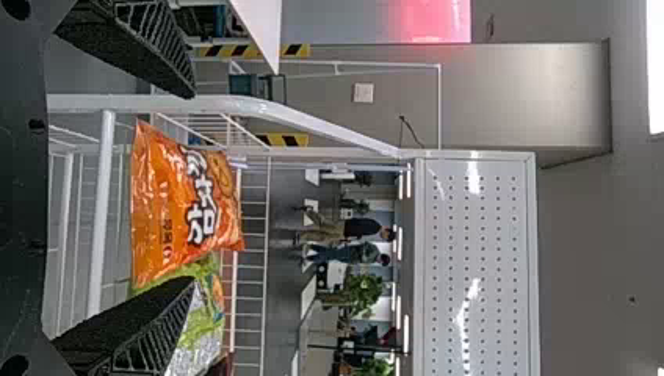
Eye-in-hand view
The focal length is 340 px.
Tell me how far into the scene the surface at (339, 19) sits, measured from the camera. I need it in m. Reply in plain English.
Answer: The surface at (339, 19) sits 2.37 m from the camera.
Give me the range from the camera to the orange bag located at (177, 206). I need it in m. Reply in plain English.
Answer: By my estimate, the orange bag located at (177, 206) is 0.37 m from the camera.
Give me the range from the camera to the surface at (569, 163). I need it in m. Reply in plain English.
Answer: Looking through the camera, the surface at (569, 163) is about 2.49 m away.
How far is the surface at (290, 30) from where the picture was taken (m)? Reply in plain English.
Answer: The surface at (290, 30) appears at a camera distance of 2.40 m.
How far apart are the surface at (141, 171) and the orange bag located at (177, 206) in real space, point to point (m)? Reply in plain English.
Answer: The estimated distance from the orange bag located at (177, 206) to the surface at (141, 171) is 0.05 m.
Tell me whether the surface at (359, 105) is closer to the camera than the surface at (141, 171).
Answer: no
